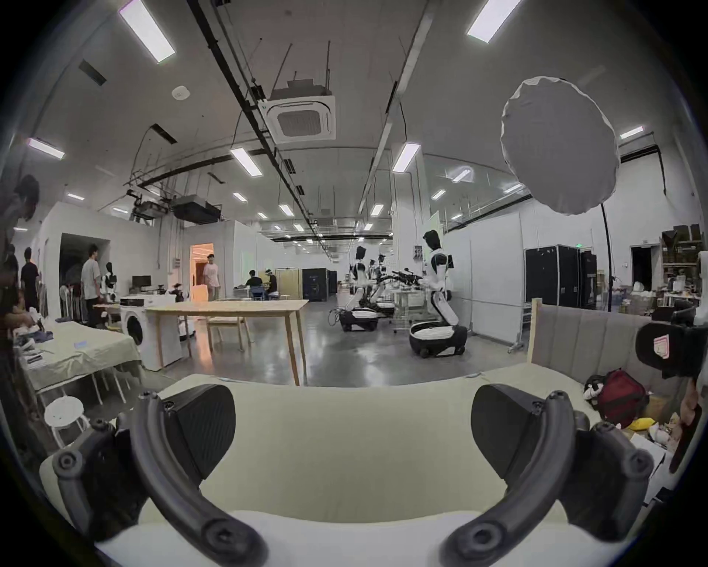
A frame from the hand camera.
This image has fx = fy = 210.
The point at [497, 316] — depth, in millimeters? 2514
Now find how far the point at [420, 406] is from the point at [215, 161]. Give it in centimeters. 533.2
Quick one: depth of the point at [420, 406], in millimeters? 727
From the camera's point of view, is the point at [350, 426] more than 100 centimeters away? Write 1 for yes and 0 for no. 0
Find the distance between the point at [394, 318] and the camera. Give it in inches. 188.4
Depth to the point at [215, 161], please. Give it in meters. 3.416
